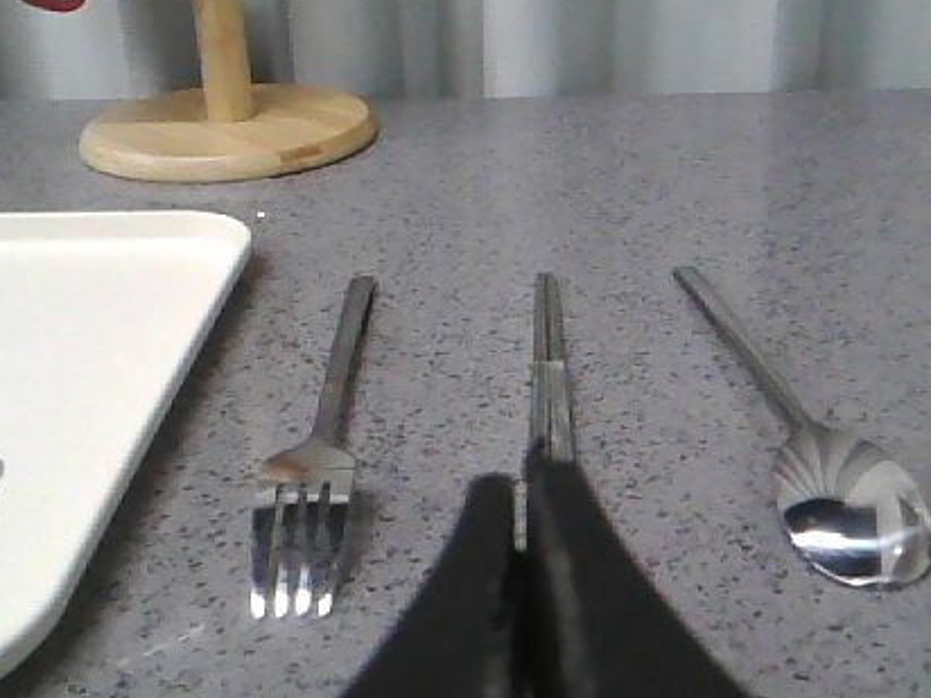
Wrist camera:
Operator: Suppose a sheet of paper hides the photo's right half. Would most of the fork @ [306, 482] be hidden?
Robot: no
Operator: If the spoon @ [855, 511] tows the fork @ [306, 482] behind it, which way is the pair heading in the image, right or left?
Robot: right
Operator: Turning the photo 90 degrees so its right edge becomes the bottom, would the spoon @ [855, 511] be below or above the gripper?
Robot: below
